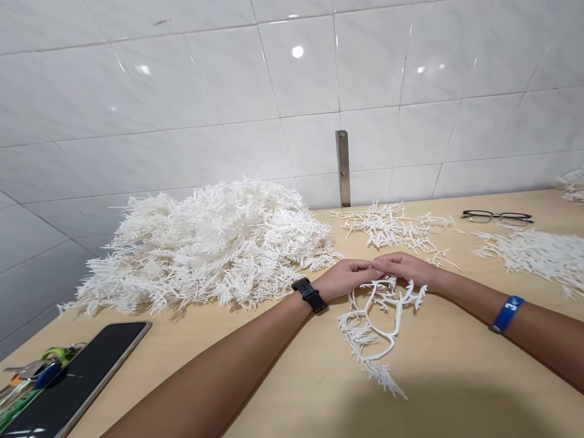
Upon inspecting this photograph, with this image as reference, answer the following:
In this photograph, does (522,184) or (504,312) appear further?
(522,184)

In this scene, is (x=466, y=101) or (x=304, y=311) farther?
(x=466, y=101)

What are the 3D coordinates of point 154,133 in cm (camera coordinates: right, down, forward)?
(-34.6, -29.2, 56.3)

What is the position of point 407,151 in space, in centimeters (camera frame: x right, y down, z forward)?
(33.2, -26.0, 51.4)

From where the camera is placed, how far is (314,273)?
39.5cm

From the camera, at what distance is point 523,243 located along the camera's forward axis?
1.098ft

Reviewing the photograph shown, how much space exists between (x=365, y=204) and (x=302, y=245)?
0.377m

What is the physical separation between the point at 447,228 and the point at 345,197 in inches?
12.49

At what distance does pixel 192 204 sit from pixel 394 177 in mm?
561

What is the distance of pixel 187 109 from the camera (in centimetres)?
50.9

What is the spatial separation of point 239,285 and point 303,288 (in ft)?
0.399

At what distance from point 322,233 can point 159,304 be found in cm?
31.0

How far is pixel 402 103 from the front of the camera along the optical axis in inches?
17.44

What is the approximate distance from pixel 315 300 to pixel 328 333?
0.268ft

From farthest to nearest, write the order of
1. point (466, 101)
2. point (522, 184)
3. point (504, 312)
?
point (522, 184)
point (466, 101)
point (504, 312)

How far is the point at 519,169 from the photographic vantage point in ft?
1.655

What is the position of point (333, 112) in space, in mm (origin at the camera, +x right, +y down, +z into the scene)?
(106, -353, 478)

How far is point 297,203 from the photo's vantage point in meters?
0.493

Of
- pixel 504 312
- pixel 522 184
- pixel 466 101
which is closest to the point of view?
pixel 504 312

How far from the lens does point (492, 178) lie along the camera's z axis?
540mm

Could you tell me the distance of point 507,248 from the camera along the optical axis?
33.6 cm

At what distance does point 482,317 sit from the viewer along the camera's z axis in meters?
0.234

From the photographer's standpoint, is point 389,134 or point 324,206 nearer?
point 389,134
